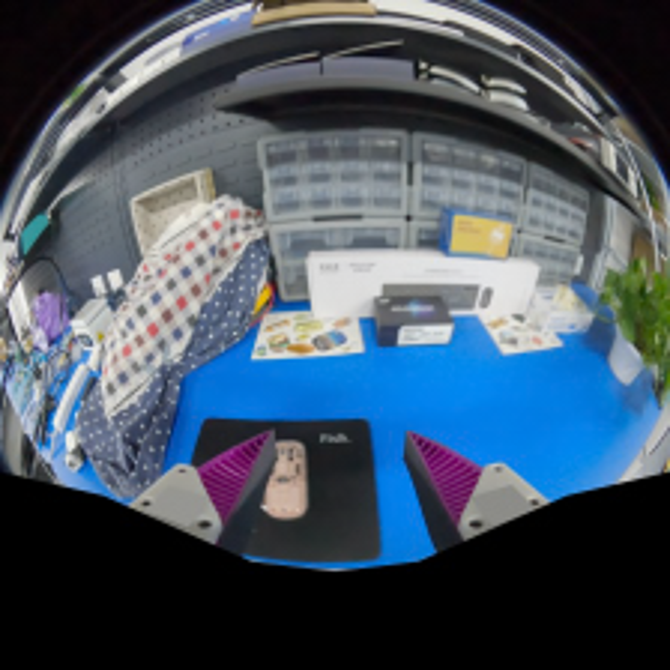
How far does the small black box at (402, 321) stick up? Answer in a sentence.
The small black box at (402, 321) rises 5.5 cm from the table.
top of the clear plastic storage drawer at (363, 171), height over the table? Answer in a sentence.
Measured up from the table, the highest point of the clear plastic storage drawer at (363, 171) is at 37.6 cm.
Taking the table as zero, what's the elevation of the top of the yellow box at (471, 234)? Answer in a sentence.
The top of the yellow box at (471, 234) is 22.4 cm above the table.
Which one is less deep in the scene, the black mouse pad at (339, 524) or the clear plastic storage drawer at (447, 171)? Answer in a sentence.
Weighing the black mouse pad at (339, 524) against the clear plastic storage drawer at (447, 171) for camera distance, the nearer is the black mouse pad.
